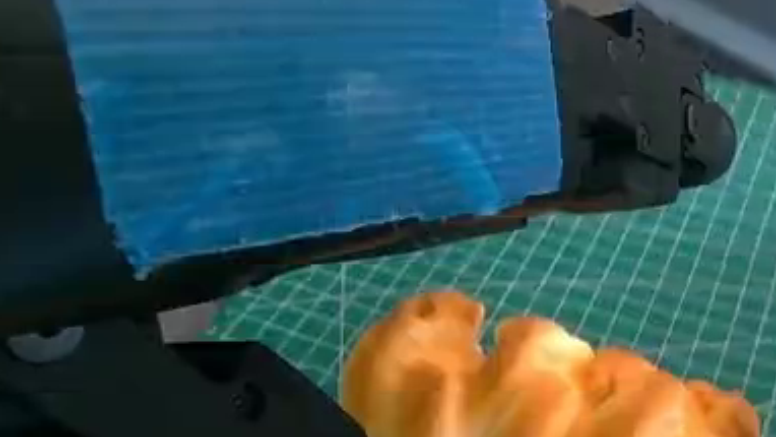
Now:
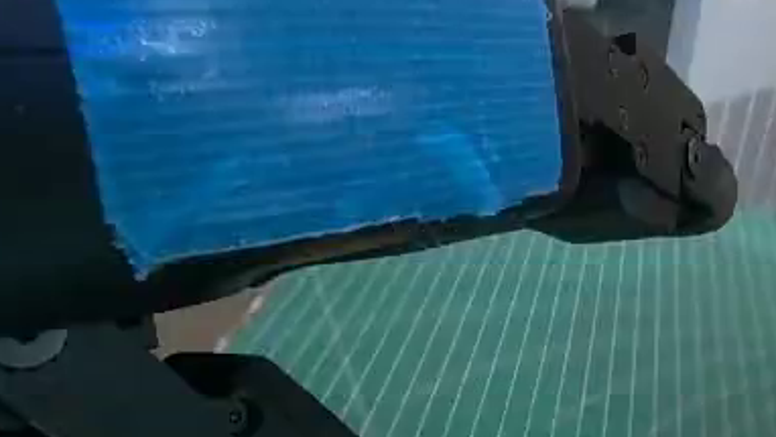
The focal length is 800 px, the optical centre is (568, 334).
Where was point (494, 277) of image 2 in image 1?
[564, 229]
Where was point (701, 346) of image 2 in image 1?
out of view
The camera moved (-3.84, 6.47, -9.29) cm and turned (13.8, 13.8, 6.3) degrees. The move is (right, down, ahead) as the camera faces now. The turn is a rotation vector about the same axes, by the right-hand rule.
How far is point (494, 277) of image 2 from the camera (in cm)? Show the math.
Match in image 1: (564, 229)
Lens distortion: small
Without the rotation = (564, 229) rotated by (-13.8, -13.8, -6.3) degrees = (366, 435)
Disparity in y = 435 − 277 = 158 px
Pixels from centre = 435 − 334 = 101 px
Depth = (focal length × move down − pixels from centre × move ahead) / disparity = (800 × 6.47 − 101 × (-9.29)) / 158 = (5176 − (-938.29)) / 158 = 6114.29 / 158 = 38.7 cm
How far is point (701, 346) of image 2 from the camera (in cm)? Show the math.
Match in image 1: out of view, so can't triangulate
Depth by eye ≈ 35.9 cm
